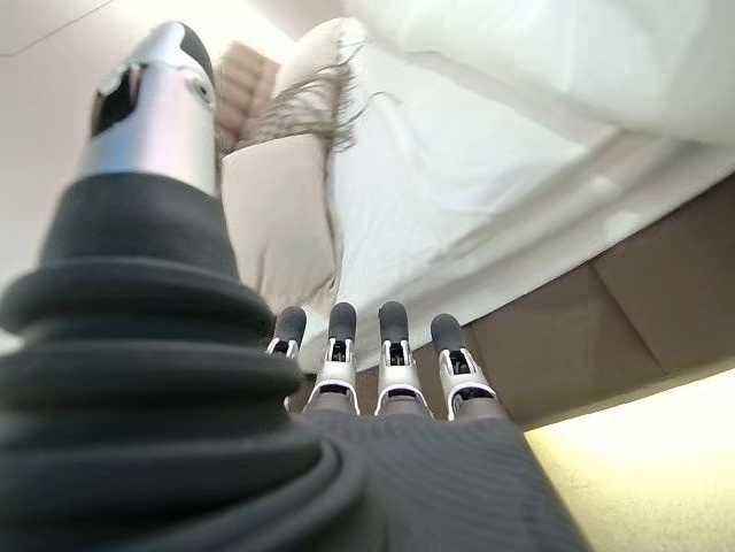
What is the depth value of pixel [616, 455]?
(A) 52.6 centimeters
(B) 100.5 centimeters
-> (A)
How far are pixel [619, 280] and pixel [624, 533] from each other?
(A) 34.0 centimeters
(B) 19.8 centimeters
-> (A)
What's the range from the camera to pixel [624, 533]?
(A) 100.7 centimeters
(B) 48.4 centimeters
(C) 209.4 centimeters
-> (B)
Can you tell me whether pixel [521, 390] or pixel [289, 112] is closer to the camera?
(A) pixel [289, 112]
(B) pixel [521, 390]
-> (B)
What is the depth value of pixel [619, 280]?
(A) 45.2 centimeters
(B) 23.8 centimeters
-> (A)
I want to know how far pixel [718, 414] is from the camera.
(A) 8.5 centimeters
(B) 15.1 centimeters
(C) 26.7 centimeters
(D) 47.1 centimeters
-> (D)
